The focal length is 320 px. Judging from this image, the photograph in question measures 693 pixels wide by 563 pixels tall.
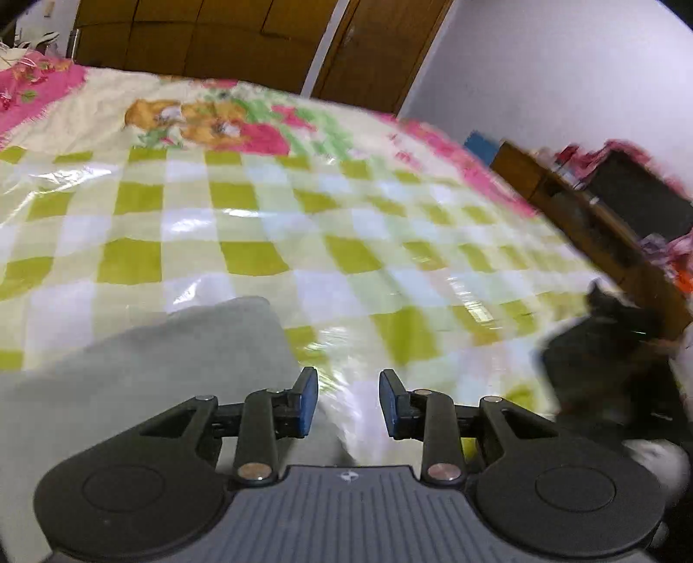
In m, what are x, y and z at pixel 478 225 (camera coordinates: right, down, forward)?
(0.234, -0.132, 0.532)

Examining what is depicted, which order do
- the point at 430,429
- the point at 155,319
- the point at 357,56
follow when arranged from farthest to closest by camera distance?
the point at 357,56
the point at 155,319
the point at 430,429

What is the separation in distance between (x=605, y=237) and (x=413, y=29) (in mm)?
2463

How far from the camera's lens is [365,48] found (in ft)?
7.12

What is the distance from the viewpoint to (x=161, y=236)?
25.2 centimetres

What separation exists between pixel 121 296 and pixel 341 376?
0.17 metres

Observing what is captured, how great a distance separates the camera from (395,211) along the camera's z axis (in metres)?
0.45

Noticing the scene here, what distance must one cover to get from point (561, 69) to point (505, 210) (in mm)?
1854

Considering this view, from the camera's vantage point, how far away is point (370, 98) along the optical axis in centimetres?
260.0

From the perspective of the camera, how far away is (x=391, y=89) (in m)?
2.58

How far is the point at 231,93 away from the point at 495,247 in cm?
78.5

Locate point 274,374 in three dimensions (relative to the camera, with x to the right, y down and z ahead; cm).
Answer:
(-4.1, 4.3, 17.6)

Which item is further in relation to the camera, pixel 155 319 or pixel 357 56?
pixel 357 56

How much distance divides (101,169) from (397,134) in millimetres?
797

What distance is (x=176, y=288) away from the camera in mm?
219

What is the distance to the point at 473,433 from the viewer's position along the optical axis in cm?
9.2

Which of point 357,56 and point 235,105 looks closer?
point 235,105

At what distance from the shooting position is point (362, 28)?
2.01 metres

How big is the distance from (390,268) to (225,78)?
2.05 metres

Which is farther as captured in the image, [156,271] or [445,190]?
[445,190]

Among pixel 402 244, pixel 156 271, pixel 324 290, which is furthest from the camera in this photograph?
pixel 402 244

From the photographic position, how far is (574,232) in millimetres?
1190

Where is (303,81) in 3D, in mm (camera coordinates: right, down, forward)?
(-307, -1509, 1844)
